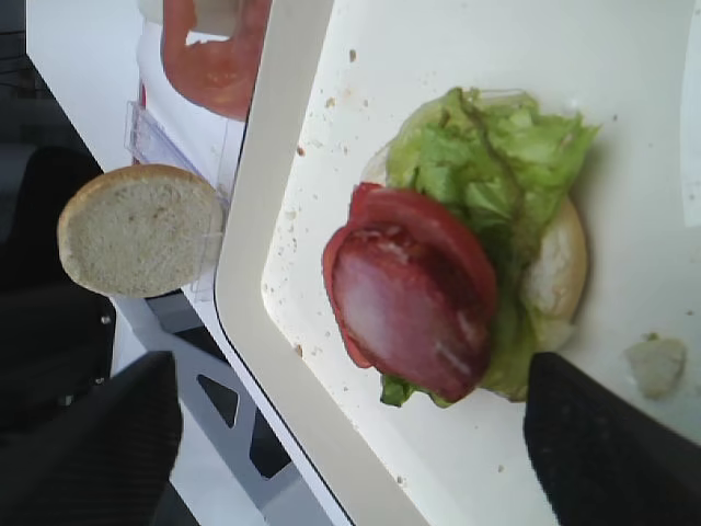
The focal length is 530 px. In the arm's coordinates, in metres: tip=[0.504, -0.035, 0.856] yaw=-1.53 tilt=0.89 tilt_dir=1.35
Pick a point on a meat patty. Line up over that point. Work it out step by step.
Meat patty: pixel (411, 312)
Where the gripper would land: (432, 365)
Gap right in the image ≈ -0.007 m
Gap up in the image ≈ 0.012 m
Image right, in the arm's axes = (cos(yaw), sin(yaw)) = (cos(-1.53), sin(-1.53)) = (0.041, -0.999)
Image up, in the arm's axes = (-sin(yaw), cos(yaw)) = (0.999, 0.041)
Move = gap right × image right + gap up × image up = -0.007 × (0.041, -0.999) + 0.012 × (0.999, 0.041) = (0.012, 0.007) m
Goal = tip + move = (0.504, -0.035) + (0.012, 0.007) = (0.516, -0.028) m
Length of the move = √(0.012² + 0.007²) = 0.014 m
Already lined up (within 0.02 m)? 0.014 < 0.02, so yes
